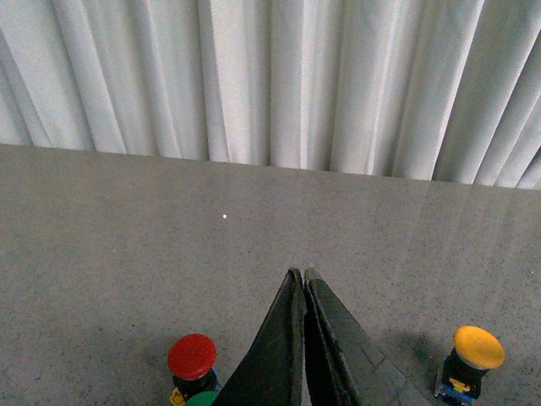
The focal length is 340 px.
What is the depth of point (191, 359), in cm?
25.8
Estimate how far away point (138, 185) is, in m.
0.66
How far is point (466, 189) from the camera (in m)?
0.67
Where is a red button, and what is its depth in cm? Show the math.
Position in the image: (192, 355)
Endpoints: (174, 374), (210, 339)
Size in pixels = √((210 - 174)² + (374 - 339)²) = 50 px
Actual size ≈ 3.6 cm
Depth = focal length · actual size / size in pixels = 340 · 3.6 / 50 = 24.5 cm
